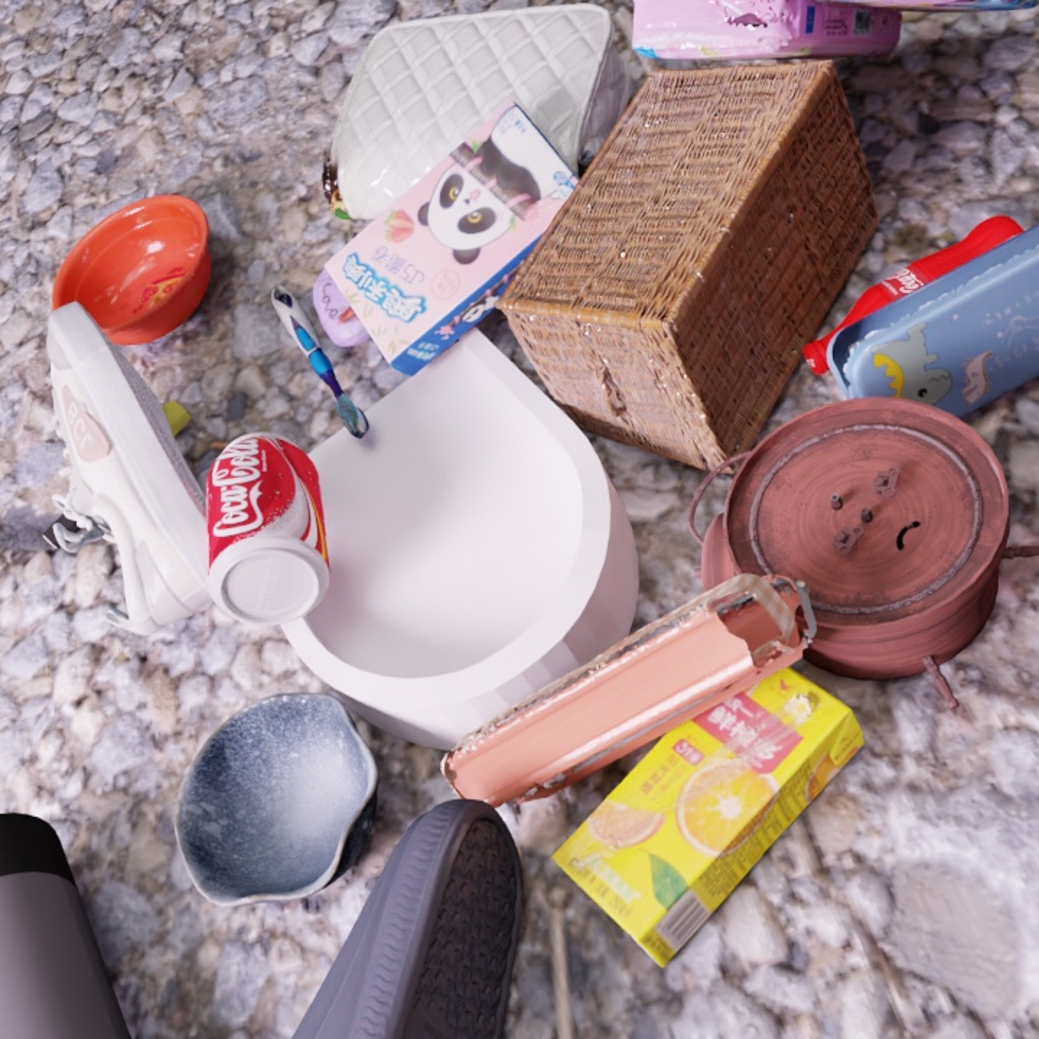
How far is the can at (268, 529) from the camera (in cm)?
72.2
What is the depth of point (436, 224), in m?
0.778
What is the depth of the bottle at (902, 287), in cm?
67.9
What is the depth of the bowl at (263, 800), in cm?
65.6
